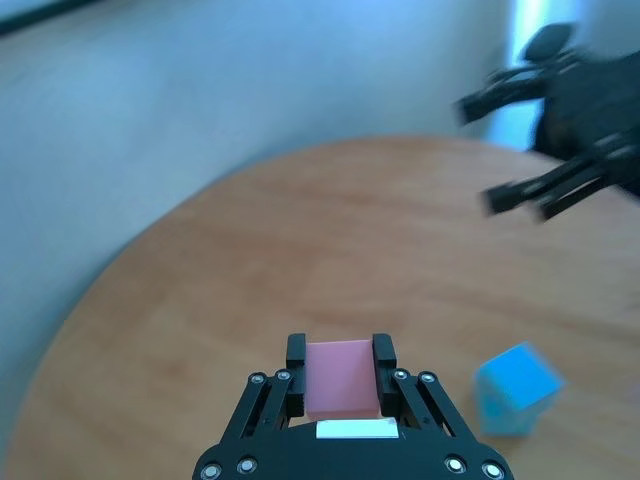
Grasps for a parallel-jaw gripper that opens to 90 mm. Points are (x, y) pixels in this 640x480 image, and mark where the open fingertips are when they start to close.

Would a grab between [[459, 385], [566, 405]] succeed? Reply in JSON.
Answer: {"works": true}

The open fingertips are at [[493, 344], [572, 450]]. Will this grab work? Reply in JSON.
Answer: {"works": true}

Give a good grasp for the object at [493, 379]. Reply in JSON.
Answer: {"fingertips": [[455, 364], [578, 438]]}

